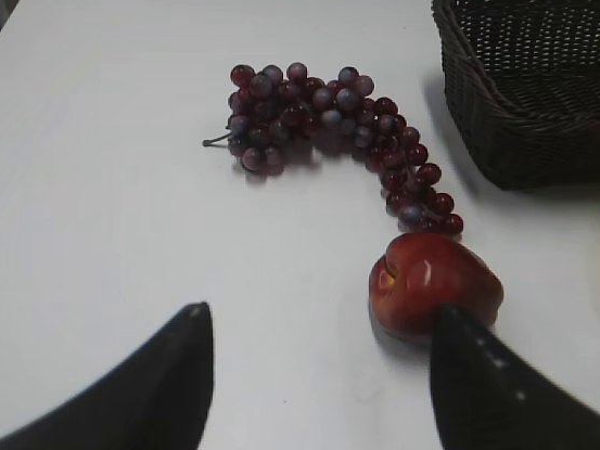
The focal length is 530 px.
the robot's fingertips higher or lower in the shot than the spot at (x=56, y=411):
higher
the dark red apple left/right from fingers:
right 72 millimetres
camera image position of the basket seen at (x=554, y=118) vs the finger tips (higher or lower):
higher
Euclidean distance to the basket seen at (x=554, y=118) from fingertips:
321 millimetres
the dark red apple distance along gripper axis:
188 millimetres
